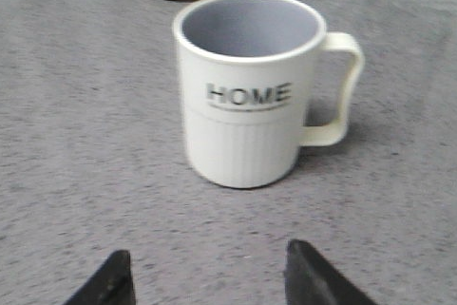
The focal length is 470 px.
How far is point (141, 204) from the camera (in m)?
0.291
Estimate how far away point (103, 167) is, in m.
0.316
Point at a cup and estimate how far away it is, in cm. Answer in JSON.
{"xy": [250, 88], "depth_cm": 24.3}
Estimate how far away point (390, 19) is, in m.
0.468
